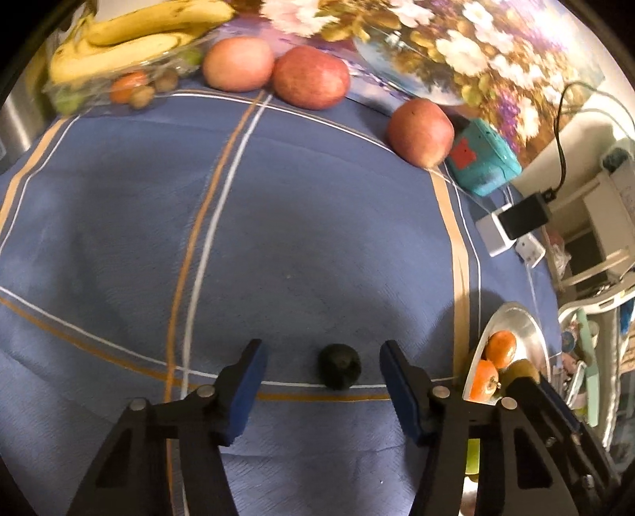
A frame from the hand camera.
Q: So how far away from us is the point at (183, 152) in this picture? No need to be exact. Write numbers in words.
A: fourteen centimetres
Q: Determine whether the blue tablecloth near (318, 238) is positioned at a distance of less than 30 centimetres from the camera.
A: yes
Q: What's the camera's distance to the dark fruit near (339, 365)? No need to be exact. Write numbers in words.
A: twelve centimetres
Q: Which is farther out, the point at (367, 251) or the point at (459, 132)?
A: the point at (459, 132)
Q: Is it the case that the point at (401, 151) is closer to the camera than the point at (318, 349)?
A: no
Q: Could you tell me how far apart the point at (459, 132) and the blue tablecloth near (318, 238) really are? No need to be exact. Write numbers in words.
A: thirty centimetres
